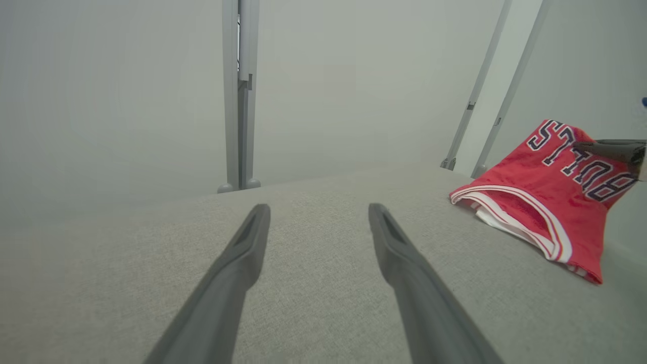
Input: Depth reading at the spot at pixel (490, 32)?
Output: About 913mm.
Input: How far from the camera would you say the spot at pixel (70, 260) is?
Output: About 192mm.
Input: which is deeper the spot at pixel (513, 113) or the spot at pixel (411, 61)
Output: The spot at pixel (513, 113).
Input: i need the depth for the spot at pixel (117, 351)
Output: About 136mm.
